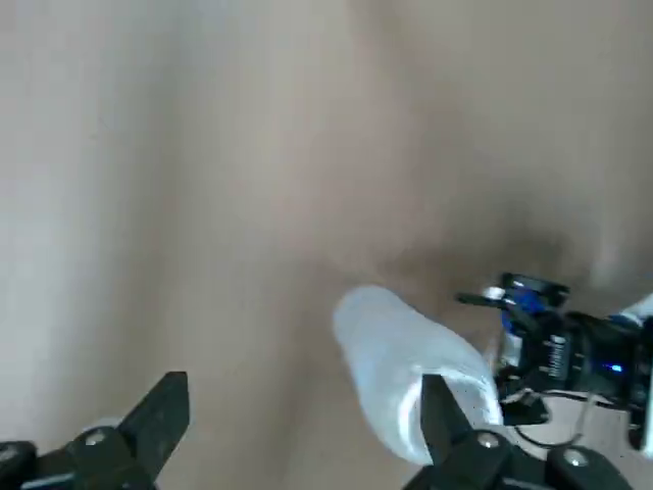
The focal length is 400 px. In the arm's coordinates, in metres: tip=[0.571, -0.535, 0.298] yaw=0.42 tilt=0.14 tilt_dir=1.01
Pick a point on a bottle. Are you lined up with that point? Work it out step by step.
Bottle: pixel (408, 382)
Spot straight below the gripper: (294, 282)
Offset right in the image ≈ 0.067 m
Offset up in the image ≈ -0.036 m
Image right, in the arm's axes = (cos(yaw), sin(yaw)) = (cos(0.42), sin(0.42)) = (0.913, 0.408)
Image up, in the arm's axes = (-sin(yaw), cos(yaw)) = (-0.408, 0.913)
Move = offset right * image right + offset up * image up = 0.067 * (0.913, 0.408) + (-0.036) * (-0.408, 0.913) = (0.076, -0.006) m
New position = tip + move = (0.571, -0.535) + (0.076, -0.006) = (0.647, -0.541) m
Distance to move = sqrt(0.076^2 + (-0.006)^2) = 0.076 m
Lined up (within 0.02 m)? 0.076 >= 0.02, so no
